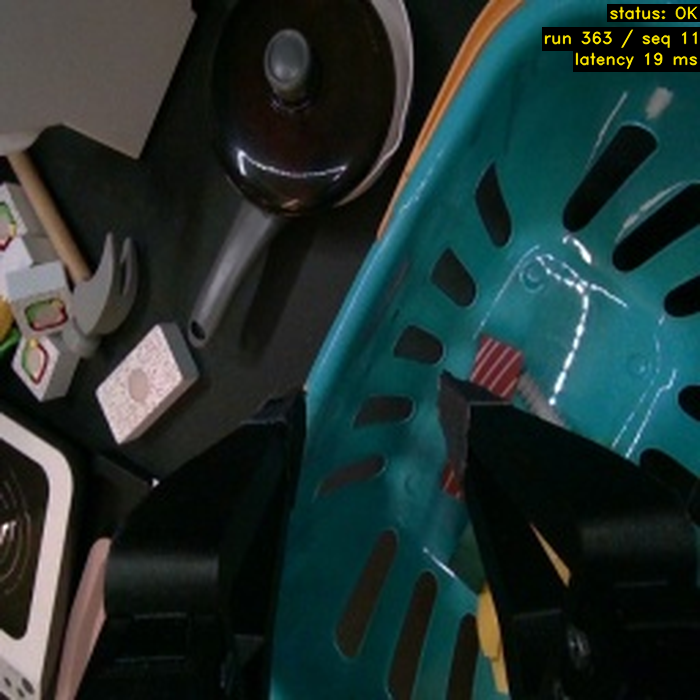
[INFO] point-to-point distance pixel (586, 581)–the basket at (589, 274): 19.8 centimetres.
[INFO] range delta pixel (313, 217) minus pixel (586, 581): 21.5 centimetres.
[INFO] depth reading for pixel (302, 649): 18.8 centimetres.
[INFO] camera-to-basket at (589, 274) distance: 23.6 centimetres.
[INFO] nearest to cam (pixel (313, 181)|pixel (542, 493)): Pixel (542, 493).
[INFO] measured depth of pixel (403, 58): 23.9 centimetres.
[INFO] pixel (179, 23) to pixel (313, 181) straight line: 14.5 centimetres.
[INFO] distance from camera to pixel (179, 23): 29.2 centimetres.
